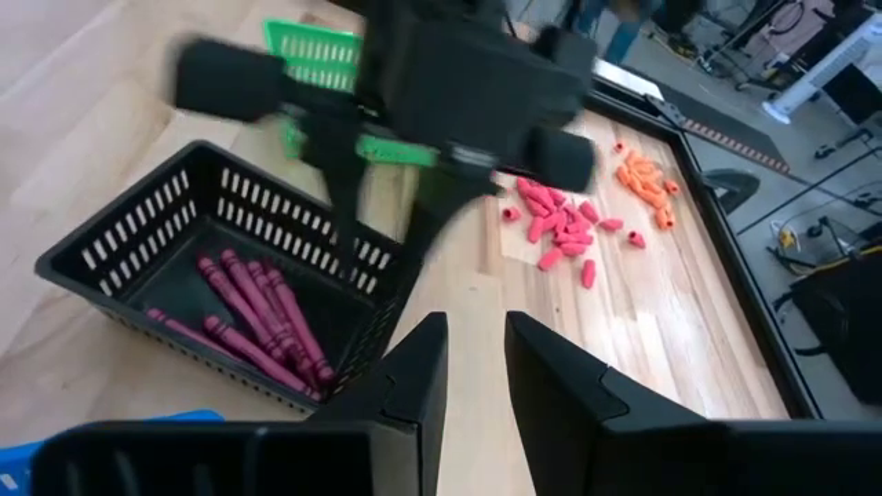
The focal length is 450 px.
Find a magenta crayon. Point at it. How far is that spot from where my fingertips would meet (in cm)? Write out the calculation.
Where the fingertips would meet: at (483, 327), depth ≈ 10.9 cm
Magenta crayon: at (218, 281), depth ≈ 26.6 cm
Ahead = object depth − fingertip depth = 26.6 − 10.9 = 15.7 cm
Right of the fingertips ≈ -14.4 cm
Down from the fingertips ≈ -0.1 cm
Total distance = √(ahead² + right² + down²) = √(15.7² + (-14.4)² + (-0.1)²) = 21.3 cm
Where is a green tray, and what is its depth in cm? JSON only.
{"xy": [320, 50], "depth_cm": 39.5}
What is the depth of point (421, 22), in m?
0.158
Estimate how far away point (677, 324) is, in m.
0.425
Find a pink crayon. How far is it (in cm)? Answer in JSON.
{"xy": [323, 369], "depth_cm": 26.0}
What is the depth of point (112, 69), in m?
0.338
